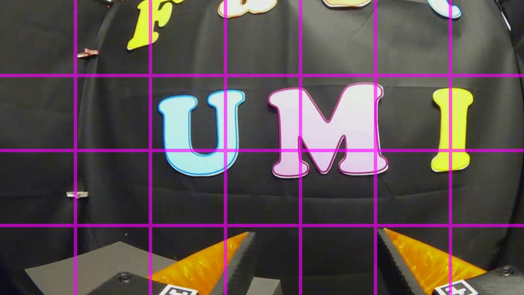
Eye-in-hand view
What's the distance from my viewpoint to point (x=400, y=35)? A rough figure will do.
around 642 millimetres
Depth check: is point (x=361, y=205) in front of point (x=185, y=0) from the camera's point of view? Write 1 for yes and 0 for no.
1
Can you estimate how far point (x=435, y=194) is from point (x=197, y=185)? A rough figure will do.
around 783 millimetres
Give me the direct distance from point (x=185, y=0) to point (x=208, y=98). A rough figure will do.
around 524 millimetres
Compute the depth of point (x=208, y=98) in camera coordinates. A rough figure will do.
around 789 millimetres
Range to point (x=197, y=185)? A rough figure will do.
around 806 millimetres
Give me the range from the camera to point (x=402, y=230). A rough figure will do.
around 664 millimetres
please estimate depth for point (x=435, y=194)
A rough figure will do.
around 636 millimetres
